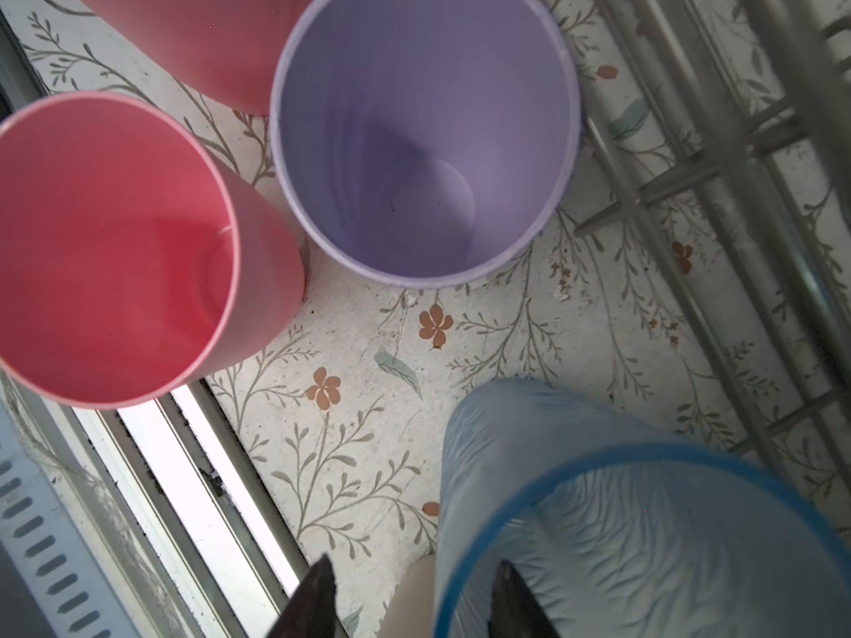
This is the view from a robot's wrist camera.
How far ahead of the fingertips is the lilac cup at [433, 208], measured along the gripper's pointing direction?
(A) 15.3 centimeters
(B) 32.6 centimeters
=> (A)
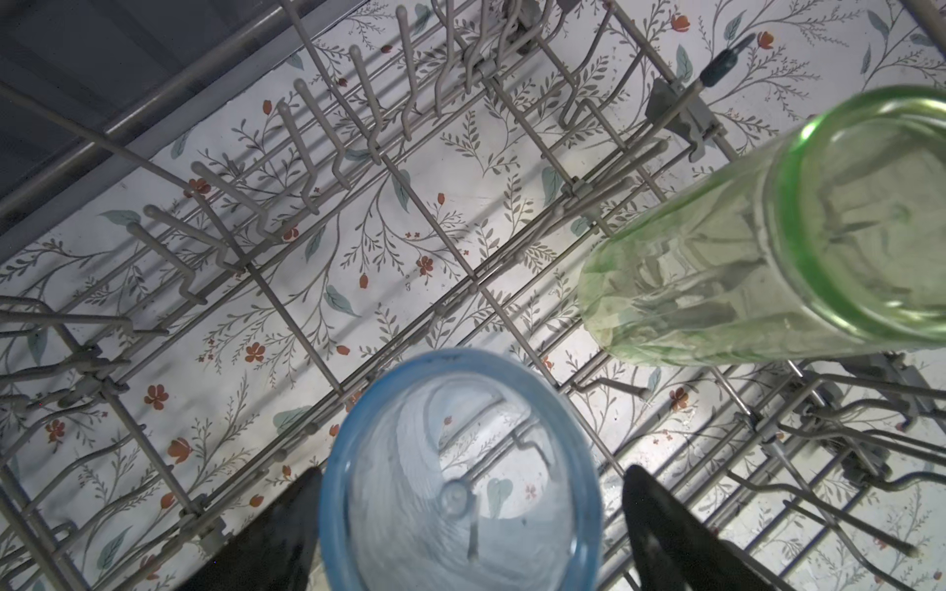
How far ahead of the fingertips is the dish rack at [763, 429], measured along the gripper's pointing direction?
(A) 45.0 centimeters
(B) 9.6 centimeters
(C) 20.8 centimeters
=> (B)
